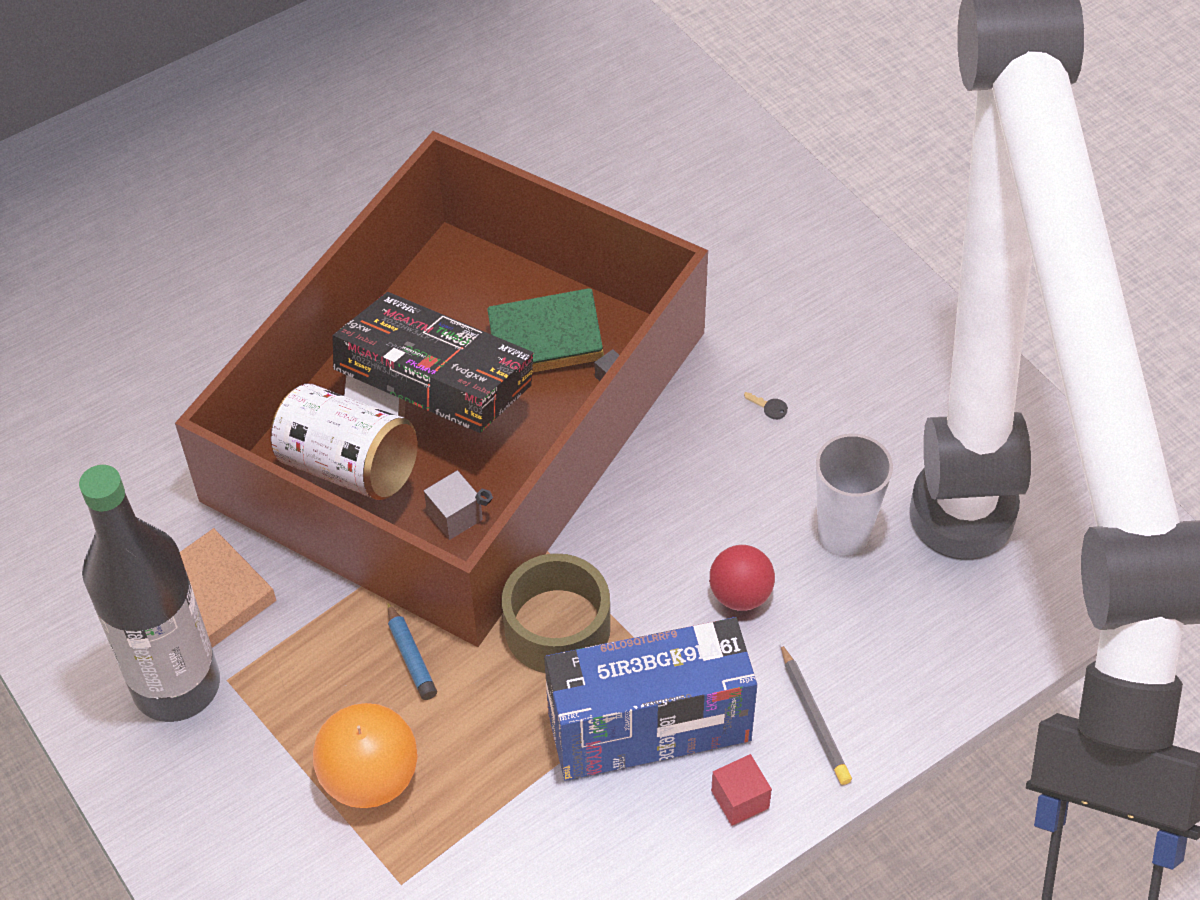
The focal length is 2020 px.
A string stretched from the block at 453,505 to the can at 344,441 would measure 0.12m.
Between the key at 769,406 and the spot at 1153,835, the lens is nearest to the key at 769,406.
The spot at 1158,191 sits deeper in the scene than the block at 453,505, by 1.26m.
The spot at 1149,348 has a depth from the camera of 2.86m.
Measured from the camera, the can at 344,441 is 1.71m away.
